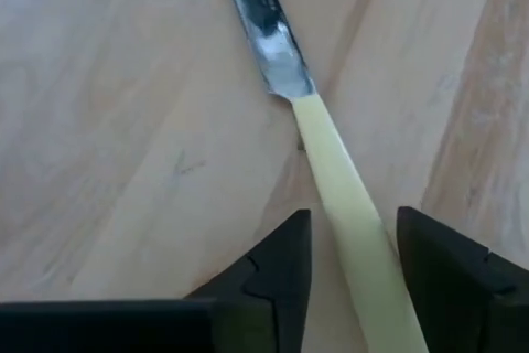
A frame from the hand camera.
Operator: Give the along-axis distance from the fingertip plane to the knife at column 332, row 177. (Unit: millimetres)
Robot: 13 millimetres
